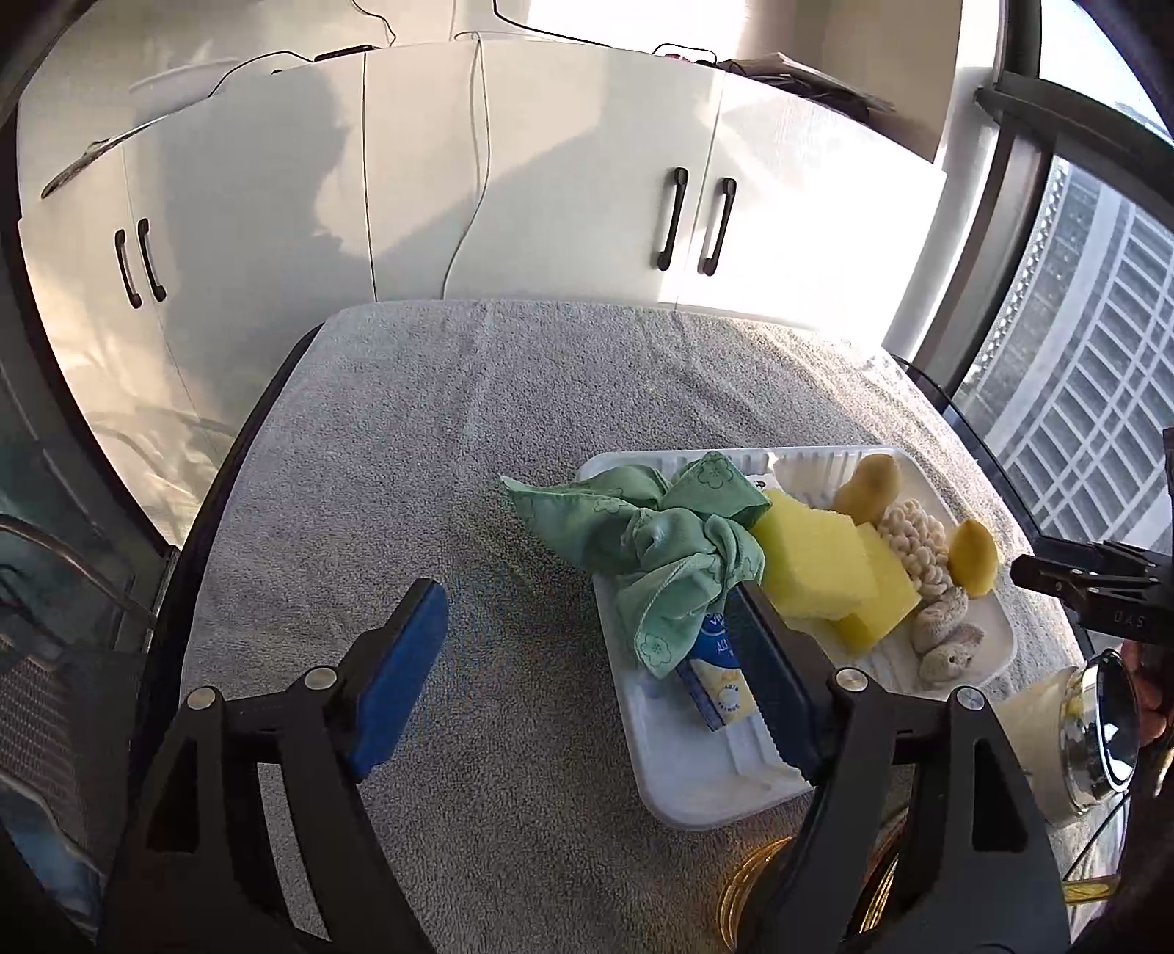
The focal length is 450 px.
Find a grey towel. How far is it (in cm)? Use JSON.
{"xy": [515, 829], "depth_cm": 14.1}
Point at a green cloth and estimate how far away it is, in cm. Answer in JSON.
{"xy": [674, 544], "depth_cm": 16.5}
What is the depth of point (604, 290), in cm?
52.7
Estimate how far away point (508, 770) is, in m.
0.159
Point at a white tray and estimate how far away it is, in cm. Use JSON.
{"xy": [723, 766], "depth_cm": 16.6}
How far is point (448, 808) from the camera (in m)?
0.144
